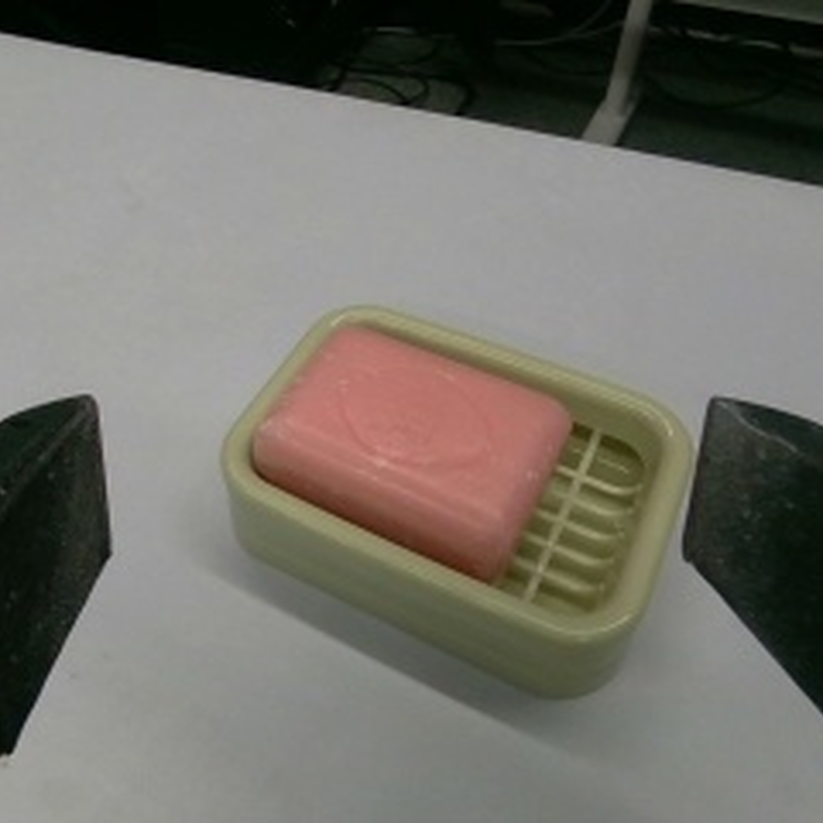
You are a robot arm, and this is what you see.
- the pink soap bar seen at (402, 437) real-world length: 75mm
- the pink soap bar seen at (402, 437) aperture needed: 53mm
